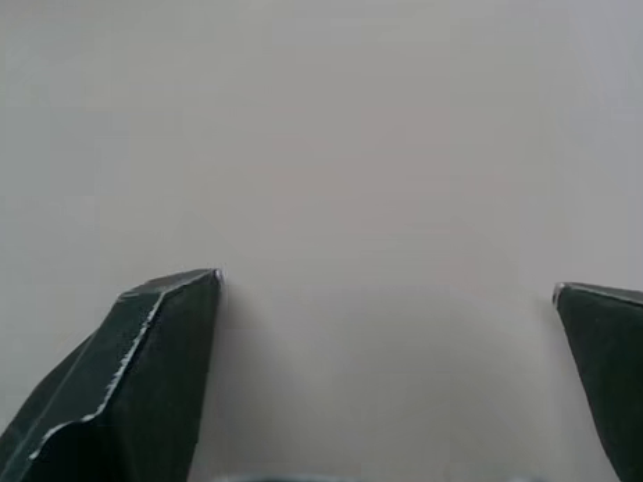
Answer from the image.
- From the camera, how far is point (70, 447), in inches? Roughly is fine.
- 2 in
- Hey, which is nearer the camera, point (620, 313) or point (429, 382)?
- Point (620, 313)
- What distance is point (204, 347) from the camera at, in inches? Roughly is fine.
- 4 in
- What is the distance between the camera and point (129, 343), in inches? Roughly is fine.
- 3 in
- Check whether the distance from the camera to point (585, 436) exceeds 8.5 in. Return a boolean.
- False
